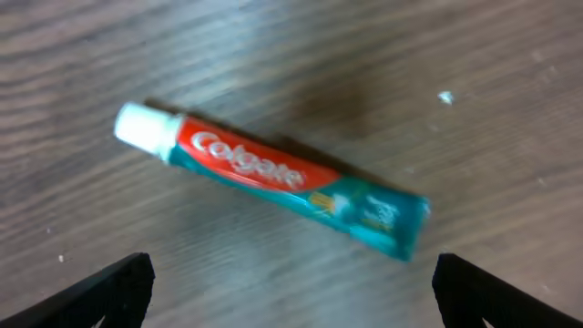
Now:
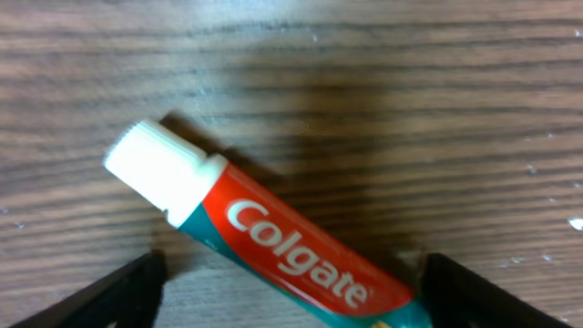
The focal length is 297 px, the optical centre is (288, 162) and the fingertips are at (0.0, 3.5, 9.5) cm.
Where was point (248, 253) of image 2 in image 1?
[211, 162]
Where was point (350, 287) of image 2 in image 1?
[286, 173]
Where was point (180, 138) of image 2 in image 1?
[156, 109]
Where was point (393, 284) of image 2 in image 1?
[320, 168]
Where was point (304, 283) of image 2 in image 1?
[255, 176]
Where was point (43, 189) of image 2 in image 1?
[85, 169]
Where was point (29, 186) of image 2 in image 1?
[77, 169]
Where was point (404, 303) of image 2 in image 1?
[332, 180]
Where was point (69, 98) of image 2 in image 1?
[83, 107]
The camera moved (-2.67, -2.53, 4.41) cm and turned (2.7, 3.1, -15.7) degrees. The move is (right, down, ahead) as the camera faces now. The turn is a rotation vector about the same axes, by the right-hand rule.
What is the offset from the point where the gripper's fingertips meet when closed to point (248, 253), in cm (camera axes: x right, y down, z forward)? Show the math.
Same point in image 1: (211, 162)
Lens distortion: small
Without the rotation = (211, 162) rotated by (-2.7, -3.1, 15.7) degrees = (195, 153)
Shift in y = 153 − 253 = -100 px
Pixels from centre = 153 − 162 = -9 px
Depth = (focal length × move down − pixels from centre × move ahead) / shift = (297 × (-2.53) − (-9) × 4.41) / (-100) = (-751.41 − (-39.69)) / (-100) = -711.72 / (-100) = 7.1 cm
Right of the camera = (x − centre x) × depth / focal length = (248 − 288) × 7.1 / 297 = -1.0 cm
Down from the camera = (y − centre y) × depth / focal length = (253 − 162) × 7.1 / 297 = 2.2 cm
From the fingertips = (right, down, depth) − fingertips = (-1.0, 2.2, 7.1) − (0.0, 3.5, 9.5) = (-1.0, -1.3, -2.4) cm
Is that point where the fingertips would close? no
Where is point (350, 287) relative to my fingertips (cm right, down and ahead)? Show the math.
Same point in image 1: (286, 173)
Lens distortion: small
Without the rotation = (286, 173) rotated by (-2.7, -3.1, 15.7) degrees = (265, 184)
Shift in y = 184 − 287 = -103 px
Pixels from centre = 184 − 162 = 22 px
Depth = (focal length × move down − pixels from centre × move ahead) / shift = (297 × (-2.53) − 22 × 4.41) / (-103) = (-751.41 − 97.02) / (-103) = -848.43 / (-103) = 8.2 cm
Right of the camera = (x − centre x) × depth / focal length = (350 − 288) × 8.2 / 297 = 1.7 cm
Down from the camera = (y − centre y) × depth / focal length = (287 − 162) × 8.2 / 297 = 3.5 cm
From the fingertips = (right, down, depth) − fingertips = (1.7, 3.5, 8.2) − (0.0, 3.5, 9.5) = (1.7, 0.0, -1.3) cm
Is that point where the fingertips would close? yes
